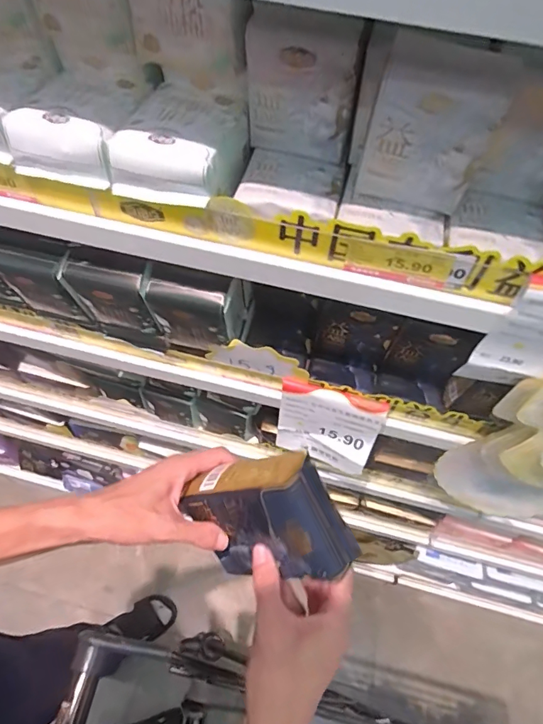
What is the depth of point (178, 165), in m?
0.373
